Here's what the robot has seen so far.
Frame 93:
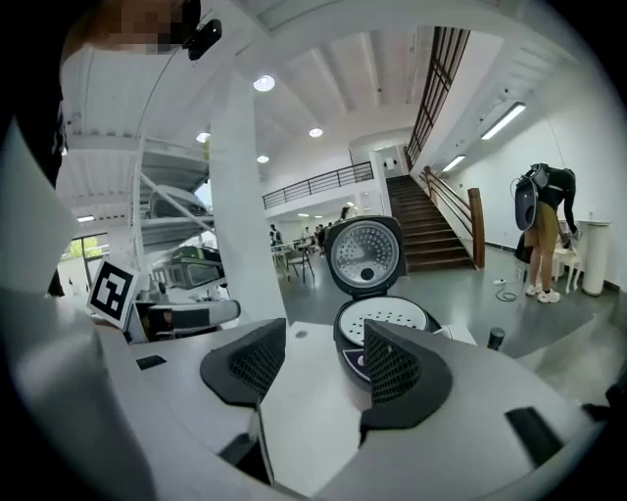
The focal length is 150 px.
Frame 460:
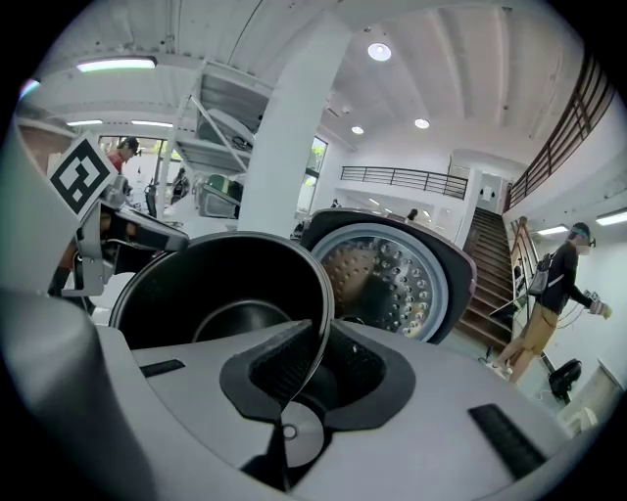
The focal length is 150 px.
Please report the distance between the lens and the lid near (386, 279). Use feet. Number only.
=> 0.6
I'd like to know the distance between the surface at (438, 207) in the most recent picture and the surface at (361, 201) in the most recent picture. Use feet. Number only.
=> 10.4
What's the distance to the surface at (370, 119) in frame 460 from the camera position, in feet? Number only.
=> 15.3
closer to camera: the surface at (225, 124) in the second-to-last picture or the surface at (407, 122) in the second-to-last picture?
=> surface at (225, 124) in the second-to-last picture
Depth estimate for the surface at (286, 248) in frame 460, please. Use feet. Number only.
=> 0.5
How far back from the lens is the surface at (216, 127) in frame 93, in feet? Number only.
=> 2.3
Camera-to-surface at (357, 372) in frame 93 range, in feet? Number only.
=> 0.7
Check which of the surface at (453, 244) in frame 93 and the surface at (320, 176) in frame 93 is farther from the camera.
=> surface at (320, 176) in frame 93
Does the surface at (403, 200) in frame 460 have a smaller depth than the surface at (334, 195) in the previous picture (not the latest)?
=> yes
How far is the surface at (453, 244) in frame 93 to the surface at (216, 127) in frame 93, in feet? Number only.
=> 12.1
